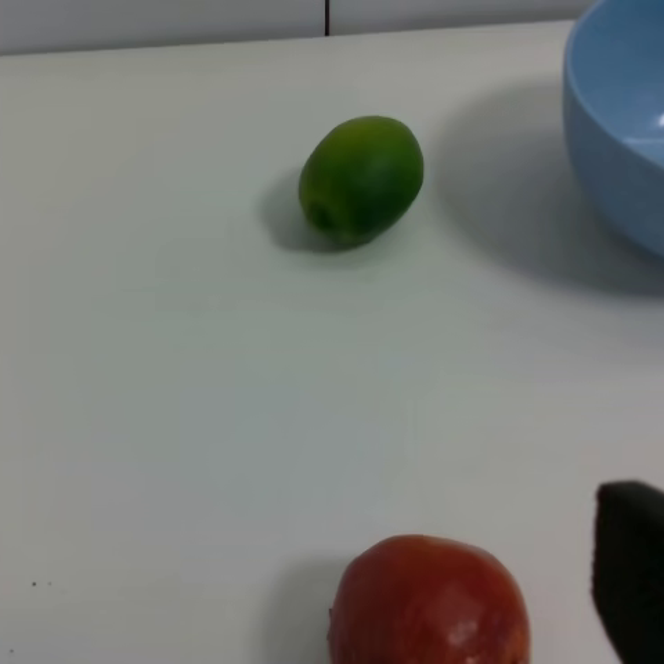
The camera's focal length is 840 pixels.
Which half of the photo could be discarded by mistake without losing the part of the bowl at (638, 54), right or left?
left
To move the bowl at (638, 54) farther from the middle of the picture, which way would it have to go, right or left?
right
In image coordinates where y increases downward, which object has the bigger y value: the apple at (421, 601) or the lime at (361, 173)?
the apple
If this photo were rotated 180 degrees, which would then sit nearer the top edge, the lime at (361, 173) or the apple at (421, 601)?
the apple
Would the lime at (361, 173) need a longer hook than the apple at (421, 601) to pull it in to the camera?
yes
